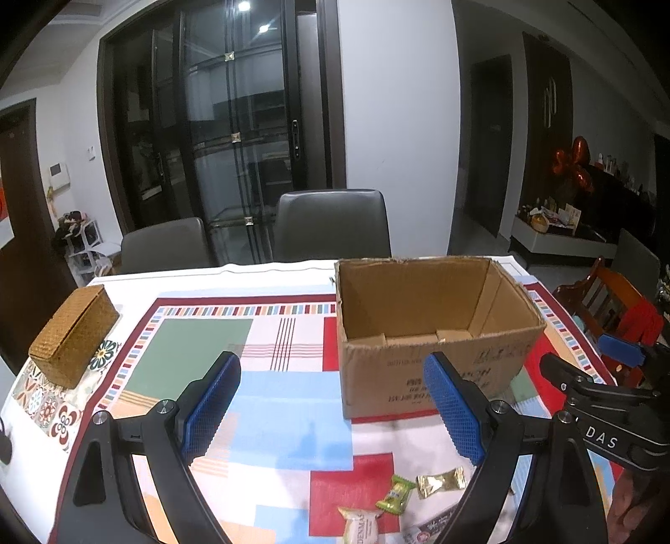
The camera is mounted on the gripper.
In the real scene, the spot at (310,133) and the spot at (486,474) are separated by 140cm, point to point.
Between the spot at (138,401) and the spot at (212,473), the object deeper in the scene is the spot at (138,401).
The range from the camera to the spot at (417,134) is 105cm.
Seen from the camera, the spot at (470,346) lies at a depth of 21cm.
The spot at (470,346) and the spot at (138,401) sit about 48cm from each other.
The straight-line distance between the spot at (212,473) and the spot at (422,391) is 27cm.
Comparing the spot at (486,474) and the spot at (422,391), the more distant object is the spot at (422,391).
From the lens, the spot at (310,133) is about 116cm away.
